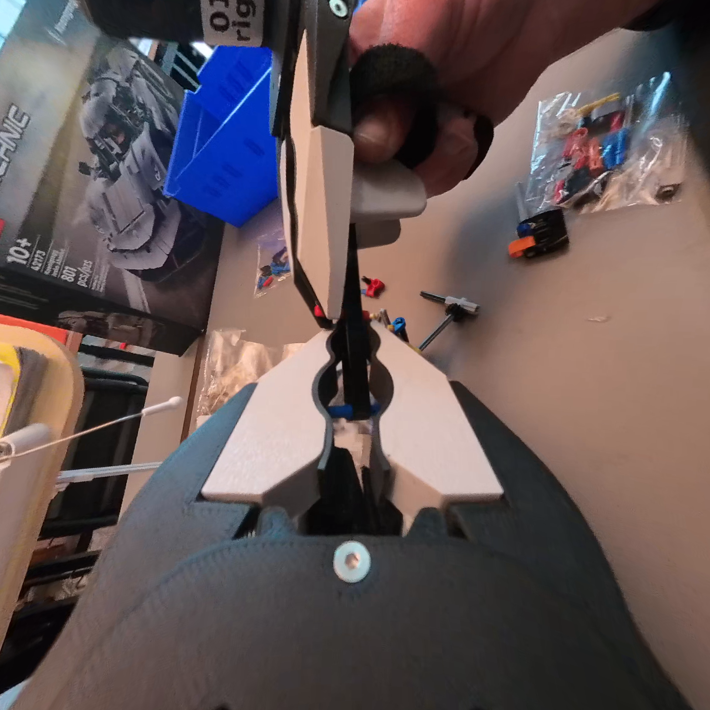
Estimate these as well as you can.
From where this photo was taken, how far away is point column 397, row 23?
A) 11.3 cm
B) 23.8 cm
A
I want to know how far point column 397, row 23 is from point column 318, row 281.
A) 4.1 cm
B) 10.2 cm
C) 6.5 cm
D) 16.2 cm
B
How far does point column 291, row 669 lie from the point of view of this shot?
A) 3.9 cm
B) 2.4 cm
A
How far does the camera sit from point column 444, row 156?
A) 30.7 cm
B) 14.9 cm
B
quick q: point column 668, row 339 under 8 cm from the cam?
A) Yes
B) No
B
What's the length of the vector from point column 291, row 669 to point column 625, row 112?
A) 147.1 cm
B) 28.9 cm
C) 49.8 cm
D) 85.5 cm
B
What is the depth value of point column 318, row 281?
A) 5.7 cm
B) 11.3 cm
B
Compute the norm of the vector from point column 645, row 244 to point column 444, row 156.
A) 22.7 cm
B) 43.3 cm
C) 82.6 cm
D) 11.9 cm
D
